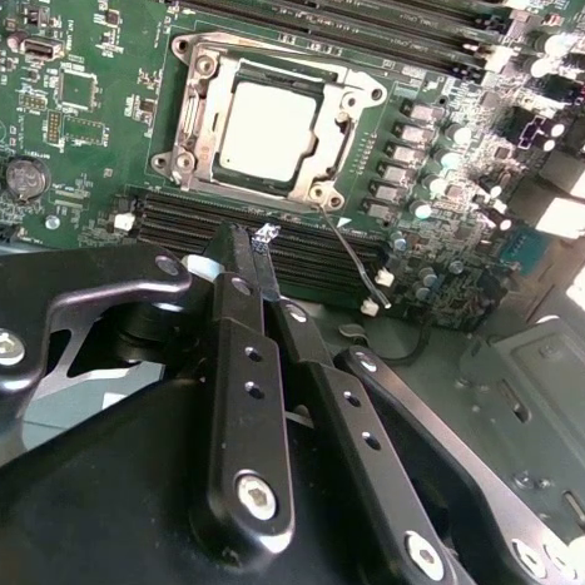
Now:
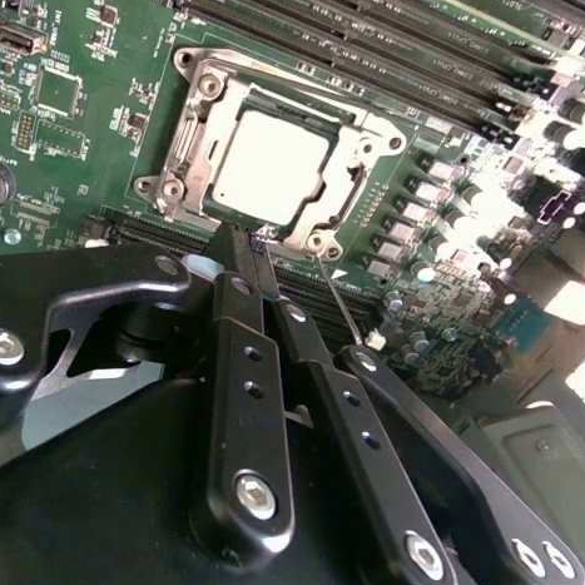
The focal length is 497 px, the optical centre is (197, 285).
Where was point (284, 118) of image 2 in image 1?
[274, 85]
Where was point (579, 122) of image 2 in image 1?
[543, 51]
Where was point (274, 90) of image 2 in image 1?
[262, 62]
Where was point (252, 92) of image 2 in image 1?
[242, 65]
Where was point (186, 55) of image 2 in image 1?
[182, 42]
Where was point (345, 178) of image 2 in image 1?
[335, 131]
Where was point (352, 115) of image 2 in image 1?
[334, 74]
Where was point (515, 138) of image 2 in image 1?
[482, 73]
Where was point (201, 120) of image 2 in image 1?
[201, 97]
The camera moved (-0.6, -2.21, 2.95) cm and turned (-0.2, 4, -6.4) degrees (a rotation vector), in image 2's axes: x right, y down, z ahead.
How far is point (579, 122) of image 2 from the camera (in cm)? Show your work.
Same point in image 1: (543, 51)
Lens distortion: small
Without the rotation = (543, 51) rotated by (0.2, -4, 6.4) degrees = (517, 96)
Parallax in x = 517 - 579 = -62 px
Pixels from centre = 517 - 197 = 320 px
Depth = (focal length * move right - pixels from centre * move ahead) / parallax = (497 * (-0.6) - 320 * 2.95) / (-62) = (-298.2 - 944) / (-62) = -1242.2 / (-62) = 20.0 cm
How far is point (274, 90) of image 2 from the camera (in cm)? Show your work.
Same point in image 1: (262, 62)
Lens distortion: small
Without the rotation = (262, 62) rotated by (0.2, -4, 6.4) degrees = (251, 68)
Parallax in x = 251 - 274 = -23 px
Pixels from centre = 251 - 197 = 54 px
Depth = (focal length * move right - pixels from centre * move ahead) / parallax = (497 * (-0.6) - 54 * 2.95) / (-23) = (-298.2 - 159.3) / (-23) = -457.5 / (-23) = 19.9 cm
